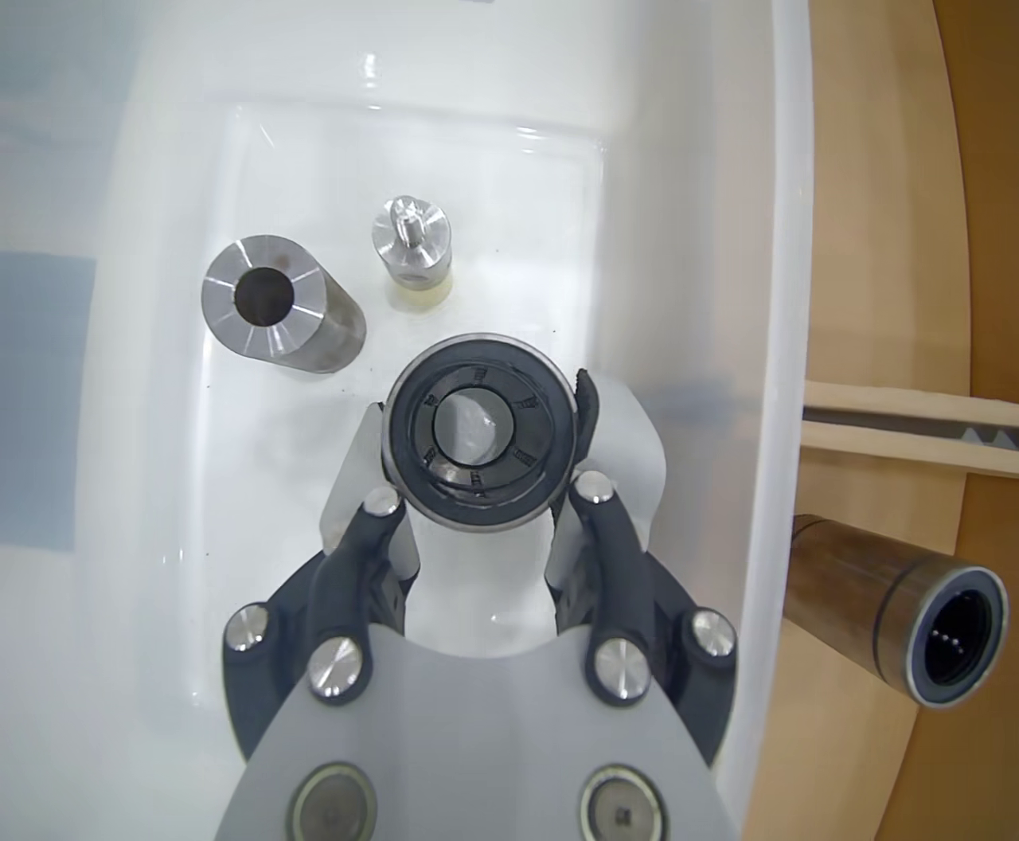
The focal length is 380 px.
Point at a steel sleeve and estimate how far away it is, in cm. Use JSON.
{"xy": [275, 309], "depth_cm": 12.2}
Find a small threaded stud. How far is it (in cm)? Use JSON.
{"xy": [414, 237], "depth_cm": 11.8}
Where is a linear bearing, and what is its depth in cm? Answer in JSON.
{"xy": [899, 612], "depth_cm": 11.3}
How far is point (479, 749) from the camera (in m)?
0.049
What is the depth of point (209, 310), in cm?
11.3
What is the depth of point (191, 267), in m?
0.158
